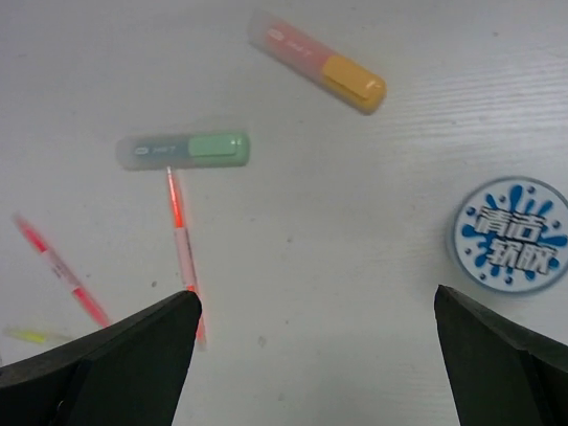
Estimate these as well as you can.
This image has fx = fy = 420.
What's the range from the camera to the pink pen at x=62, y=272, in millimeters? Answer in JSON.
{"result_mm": 371}
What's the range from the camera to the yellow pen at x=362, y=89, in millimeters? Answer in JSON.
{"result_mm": 288}
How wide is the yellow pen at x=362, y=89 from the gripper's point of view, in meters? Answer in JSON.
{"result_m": 0.024}
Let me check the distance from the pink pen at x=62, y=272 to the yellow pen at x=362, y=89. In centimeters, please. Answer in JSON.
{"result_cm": 30.8}
